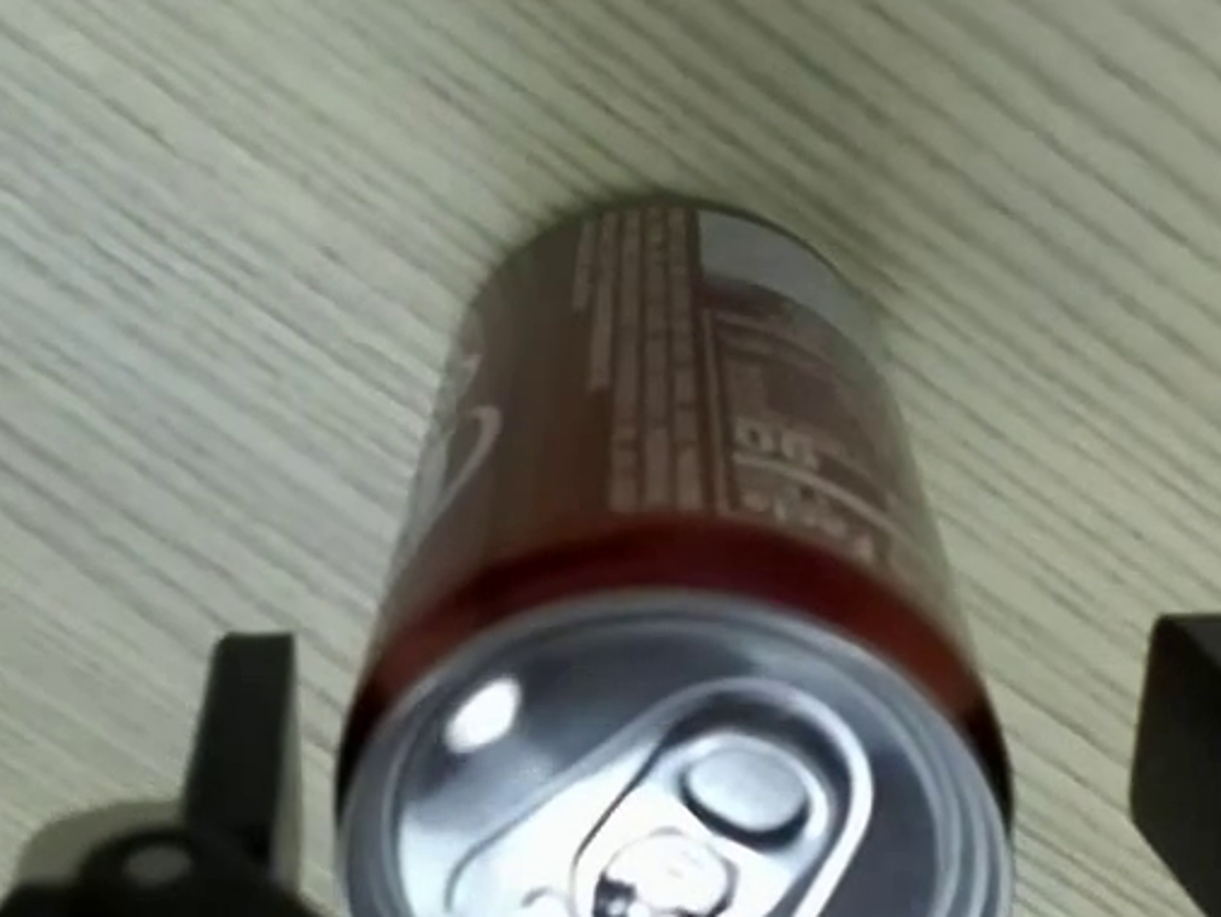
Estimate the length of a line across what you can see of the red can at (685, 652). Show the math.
Real span: about 5.2 cm
Endpoints: (389, 571), (999, 738)
Span in pixels = sqrt((999 - 389)^2 + (738 - 571)^2) = 632 px
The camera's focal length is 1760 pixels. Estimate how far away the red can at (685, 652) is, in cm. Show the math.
Distance from the camera = focal length * real span / span in pixels = 1760 * 5.2 / 632 = 14.5 cm
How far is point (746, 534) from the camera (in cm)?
13.8
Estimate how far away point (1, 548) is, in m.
0.259
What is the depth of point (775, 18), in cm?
21.1
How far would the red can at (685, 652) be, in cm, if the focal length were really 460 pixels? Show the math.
Distance from the camera = focal length * real span / span in pixels = 460 * 5.2 / 632 = 3.8 cm
